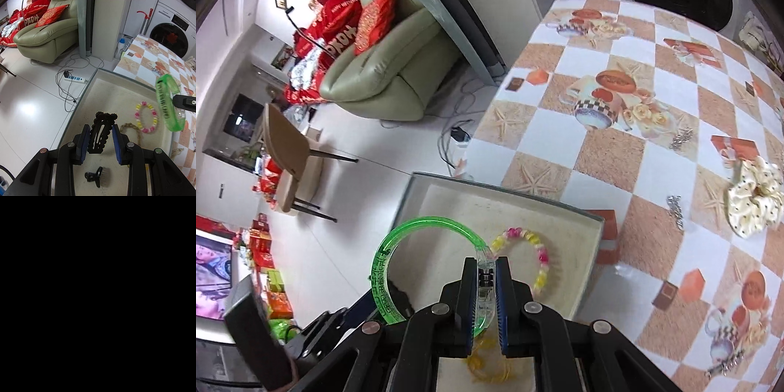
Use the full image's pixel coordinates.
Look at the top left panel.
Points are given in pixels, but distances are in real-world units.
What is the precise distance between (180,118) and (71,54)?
1.269 m

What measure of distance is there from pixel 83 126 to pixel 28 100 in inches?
36.53

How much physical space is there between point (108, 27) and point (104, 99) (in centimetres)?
85.1

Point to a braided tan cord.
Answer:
(128,126)

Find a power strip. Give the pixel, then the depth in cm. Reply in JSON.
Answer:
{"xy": [75, 79], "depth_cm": 89.9}

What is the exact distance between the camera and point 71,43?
93.0 cm

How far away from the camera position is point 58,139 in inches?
25.64

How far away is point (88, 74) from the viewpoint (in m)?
0.965

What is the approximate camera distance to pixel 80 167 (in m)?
0.135

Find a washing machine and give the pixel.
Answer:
(174, 30)

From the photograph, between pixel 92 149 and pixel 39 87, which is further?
pixel 39 87

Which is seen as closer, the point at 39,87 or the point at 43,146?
the point at 43,146

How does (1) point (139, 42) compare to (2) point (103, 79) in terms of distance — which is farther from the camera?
(1) point (139, 42)

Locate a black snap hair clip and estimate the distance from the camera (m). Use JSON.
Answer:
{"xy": [99, 138], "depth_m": 0.121}

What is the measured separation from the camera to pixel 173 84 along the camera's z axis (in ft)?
0.339

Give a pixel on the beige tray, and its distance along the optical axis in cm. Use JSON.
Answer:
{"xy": [100, 81], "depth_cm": 22.9}

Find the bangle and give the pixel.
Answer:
(162,99)

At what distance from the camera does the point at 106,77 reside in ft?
0.719

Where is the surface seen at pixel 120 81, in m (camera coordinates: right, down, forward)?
(0.052, -0.040, 0.214)

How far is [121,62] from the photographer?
10.66 inches

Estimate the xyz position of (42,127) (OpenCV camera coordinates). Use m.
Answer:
(-0.488, 0.251, 0.680)

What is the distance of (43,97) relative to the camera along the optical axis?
0.810 m

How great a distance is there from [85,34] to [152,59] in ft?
2.459
